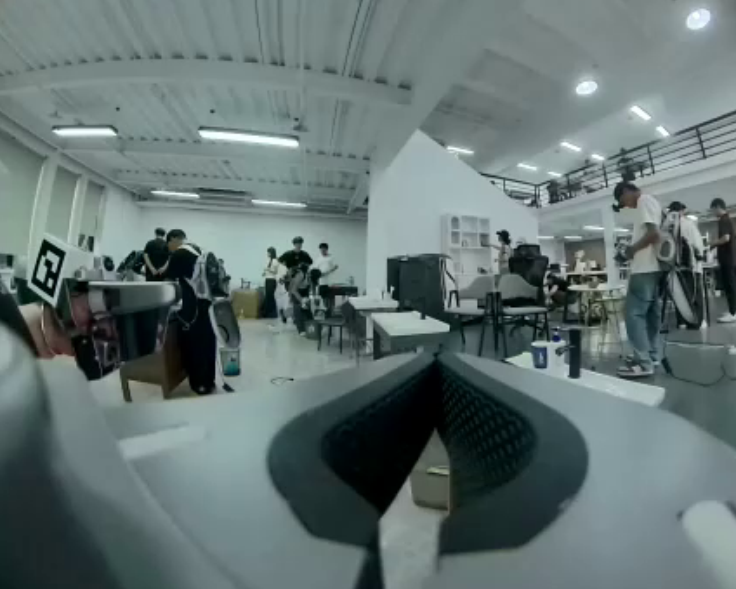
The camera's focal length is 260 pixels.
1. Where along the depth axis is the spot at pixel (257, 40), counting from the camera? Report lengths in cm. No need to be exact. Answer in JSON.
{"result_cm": 150}
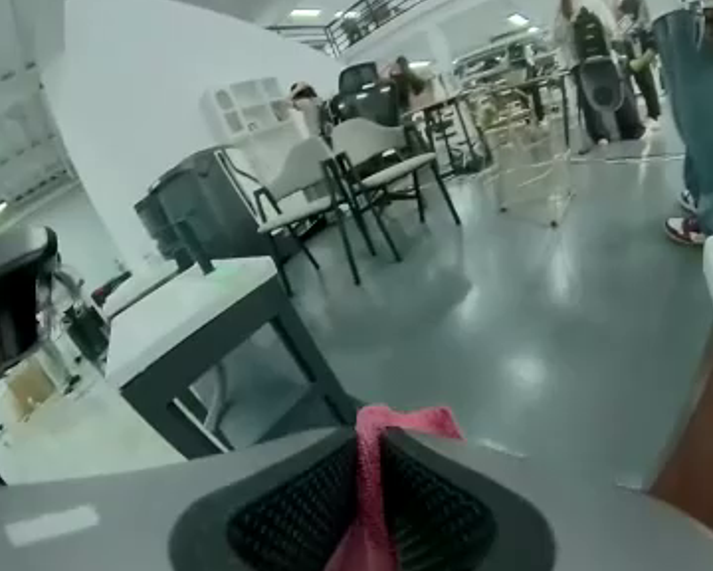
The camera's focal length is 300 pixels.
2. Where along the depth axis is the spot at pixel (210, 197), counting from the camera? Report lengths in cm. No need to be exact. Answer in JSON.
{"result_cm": 194}
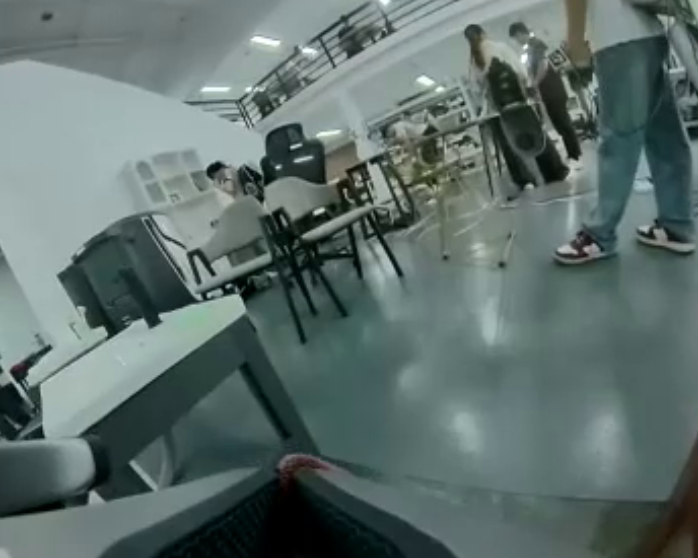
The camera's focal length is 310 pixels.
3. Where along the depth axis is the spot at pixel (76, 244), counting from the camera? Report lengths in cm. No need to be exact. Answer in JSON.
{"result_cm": 204}
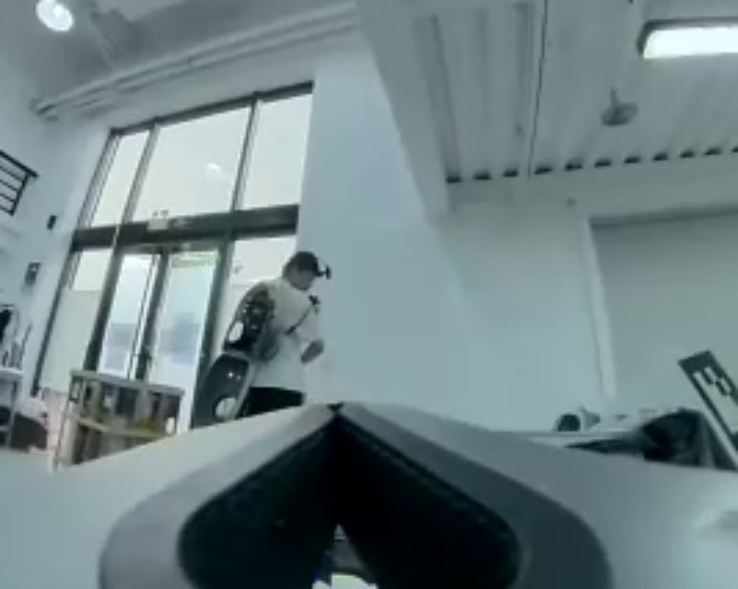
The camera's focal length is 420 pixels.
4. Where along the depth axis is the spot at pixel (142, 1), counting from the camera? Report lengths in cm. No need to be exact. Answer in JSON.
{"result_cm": 371}
